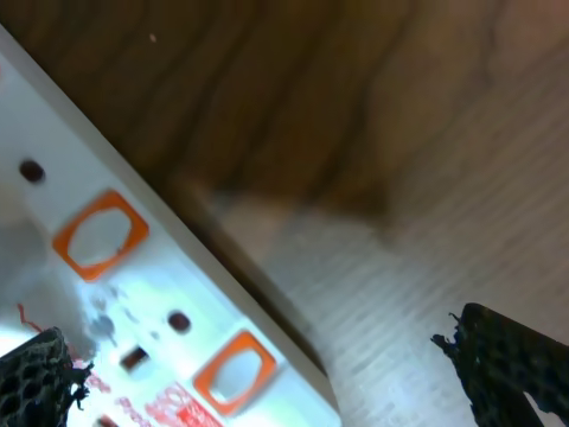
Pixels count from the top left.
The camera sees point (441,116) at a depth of 12 cm.
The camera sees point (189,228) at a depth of 12 cm.
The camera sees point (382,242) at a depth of 13 cm.
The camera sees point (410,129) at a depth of 12 cm.
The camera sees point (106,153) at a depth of 10 cm.
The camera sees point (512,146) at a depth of 12 cm.
